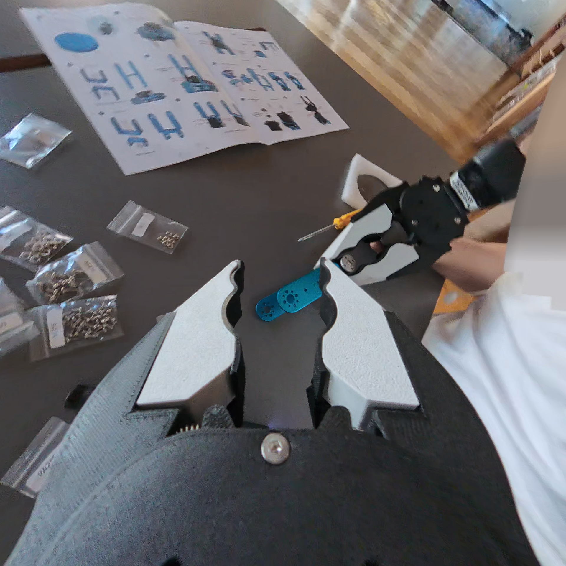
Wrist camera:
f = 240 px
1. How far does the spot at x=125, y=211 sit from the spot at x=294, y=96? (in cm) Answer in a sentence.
The real-world distance between the spot at x=294, y=96 and the spot at x=125, y=211 is approximately 39.0 centimeters.
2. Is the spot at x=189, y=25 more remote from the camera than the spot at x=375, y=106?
no
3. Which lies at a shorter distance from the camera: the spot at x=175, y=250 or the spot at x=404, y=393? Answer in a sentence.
In the depth comparison of the spot at x=175, y=250 and the spot at x=404, y=393, the closer one is the spot at x=404, y=393.
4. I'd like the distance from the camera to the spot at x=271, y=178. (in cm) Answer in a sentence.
In camera coordinates, the spot at x=271, y=178 has a depth of 34.4 centimeters.
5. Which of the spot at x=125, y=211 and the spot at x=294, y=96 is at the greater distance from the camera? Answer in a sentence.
Looking at the spot at x=125, y=211 and the spot at x=294, y=96, the one further back is the spot at x=294, y=96.
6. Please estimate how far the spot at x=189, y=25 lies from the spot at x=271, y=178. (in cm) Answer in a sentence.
A string stretched from the spot at x=189, y=25 to the spot at x=271, y=178 would measure 33.8 centimeters.
